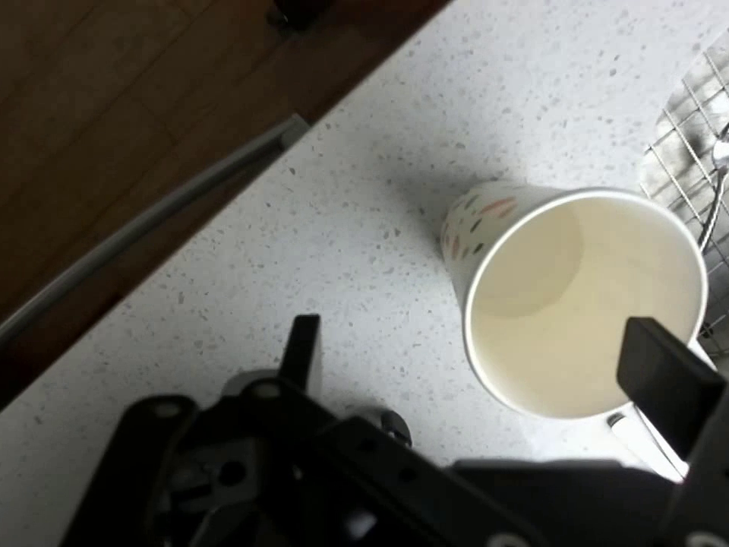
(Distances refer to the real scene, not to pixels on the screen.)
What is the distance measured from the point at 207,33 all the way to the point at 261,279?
93.4cm

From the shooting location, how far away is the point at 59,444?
0.318 meters

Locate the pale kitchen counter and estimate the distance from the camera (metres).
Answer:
[361,236], 0.294 metres

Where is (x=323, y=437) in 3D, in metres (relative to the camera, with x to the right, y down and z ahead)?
(-0.007, 0.027, 0.093)

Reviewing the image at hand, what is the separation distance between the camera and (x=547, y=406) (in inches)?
8.25

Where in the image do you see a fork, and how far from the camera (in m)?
(721, 162), 0.524 m

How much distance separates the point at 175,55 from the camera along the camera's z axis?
42.46 inches

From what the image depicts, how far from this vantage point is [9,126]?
1.100m

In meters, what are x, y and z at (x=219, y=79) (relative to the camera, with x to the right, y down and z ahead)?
(-0.284, -0.381, 1.096)

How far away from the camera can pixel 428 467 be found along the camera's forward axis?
8.6cm

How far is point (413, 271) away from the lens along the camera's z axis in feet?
0.993

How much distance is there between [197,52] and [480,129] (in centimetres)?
95.2

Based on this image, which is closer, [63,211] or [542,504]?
[542,504]

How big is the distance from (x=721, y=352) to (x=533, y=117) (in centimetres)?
45.7

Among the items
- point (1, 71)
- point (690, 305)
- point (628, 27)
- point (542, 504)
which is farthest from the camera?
point (1, 71)

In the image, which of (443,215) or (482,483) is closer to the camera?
(482,483)

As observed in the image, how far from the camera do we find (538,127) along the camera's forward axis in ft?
0.930

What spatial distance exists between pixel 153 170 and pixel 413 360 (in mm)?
975

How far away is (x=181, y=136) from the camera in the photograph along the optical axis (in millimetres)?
1122
